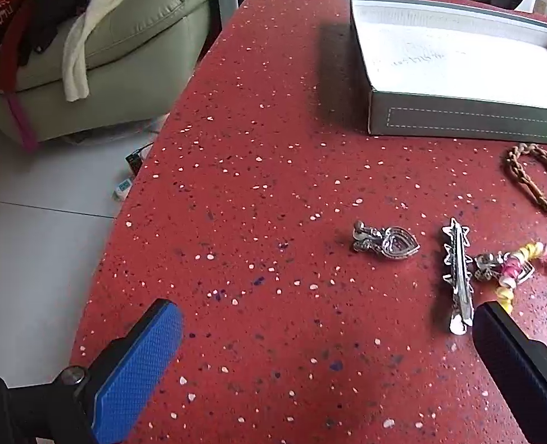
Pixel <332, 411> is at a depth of 13 cm.
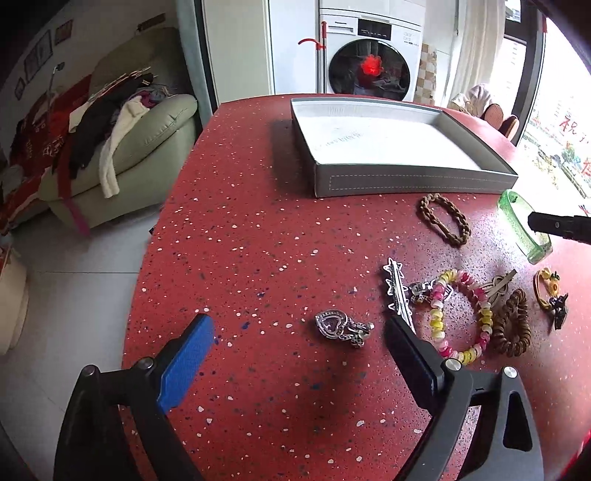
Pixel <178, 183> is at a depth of 23 cm.
